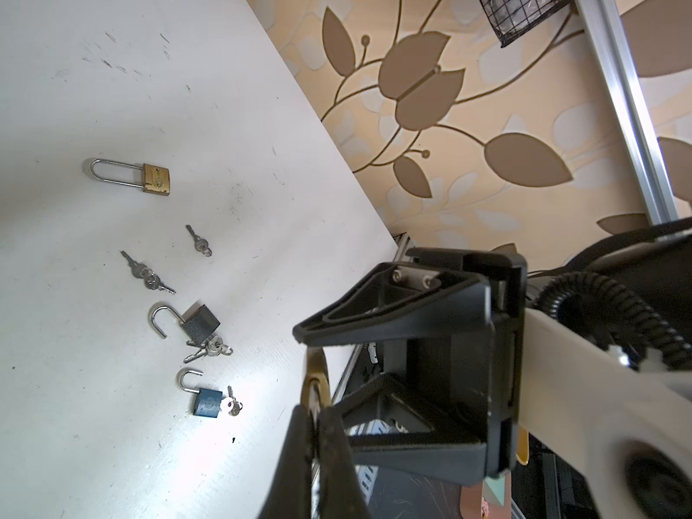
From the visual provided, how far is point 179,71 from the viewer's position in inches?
14.59

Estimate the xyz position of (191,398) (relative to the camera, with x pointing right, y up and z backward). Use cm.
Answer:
(-16.1, -13.4, -28.5)

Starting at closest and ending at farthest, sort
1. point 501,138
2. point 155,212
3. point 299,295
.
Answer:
point 155,212
point 299,295
point 501,138

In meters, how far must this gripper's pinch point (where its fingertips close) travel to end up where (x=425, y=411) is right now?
0.08

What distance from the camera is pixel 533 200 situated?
598mm

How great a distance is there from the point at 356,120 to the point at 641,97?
1.436 feet

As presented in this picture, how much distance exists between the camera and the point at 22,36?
9.86 inches

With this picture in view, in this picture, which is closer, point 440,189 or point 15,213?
point 15,213

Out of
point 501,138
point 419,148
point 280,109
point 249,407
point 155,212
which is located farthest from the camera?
point 419,148

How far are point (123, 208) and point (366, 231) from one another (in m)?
0.42

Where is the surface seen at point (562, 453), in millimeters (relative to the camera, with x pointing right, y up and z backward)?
(83, -70, -121)

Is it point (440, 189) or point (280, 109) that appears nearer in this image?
point (280, 109)

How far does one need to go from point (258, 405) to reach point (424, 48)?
595 millimetres

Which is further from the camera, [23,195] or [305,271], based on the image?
[305,271]

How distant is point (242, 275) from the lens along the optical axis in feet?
1.20

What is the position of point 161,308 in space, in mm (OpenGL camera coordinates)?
(-190, -47, -280)

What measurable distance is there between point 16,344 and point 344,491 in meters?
0.29

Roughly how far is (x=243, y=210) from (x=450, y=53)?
435 millimetres

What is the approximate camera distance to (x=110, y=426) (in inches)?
9.10

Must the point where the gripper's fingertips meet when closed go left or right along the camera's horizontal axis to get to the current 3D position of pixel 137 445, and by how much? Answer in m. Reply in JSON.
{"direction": "left", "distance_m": 0.178}

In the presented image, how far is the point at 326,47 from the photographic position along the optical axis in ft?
1.89

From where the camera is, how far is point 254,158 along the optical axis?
1.406ft

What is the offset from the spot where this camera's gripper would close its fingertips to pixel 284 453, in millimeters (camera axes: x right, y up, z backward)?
(-5, 5, 22)

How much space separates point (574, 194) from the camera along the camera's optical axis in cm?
56.7

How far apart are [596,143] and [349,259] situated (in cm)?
44.0

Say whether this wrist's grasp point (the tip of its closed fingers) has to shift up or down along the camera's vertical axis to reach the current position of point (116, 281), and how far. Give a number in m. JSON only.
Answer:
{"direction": "up", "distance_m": 0.030}

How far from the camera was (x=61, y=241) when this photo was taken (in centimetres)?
23.6
